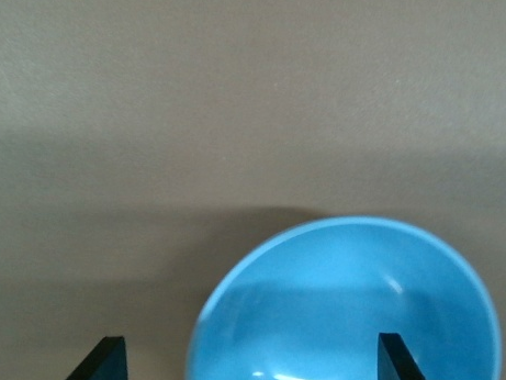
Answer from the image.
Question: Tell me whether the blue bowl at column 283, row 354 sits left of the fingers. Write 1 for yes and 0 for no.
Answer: 0

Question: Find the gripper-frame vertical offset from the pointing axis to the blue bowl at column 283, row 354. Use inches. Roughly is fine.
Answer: 1 inch down

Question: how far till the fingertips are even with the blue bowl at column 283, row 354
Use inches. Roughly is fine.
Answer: ~2 inches

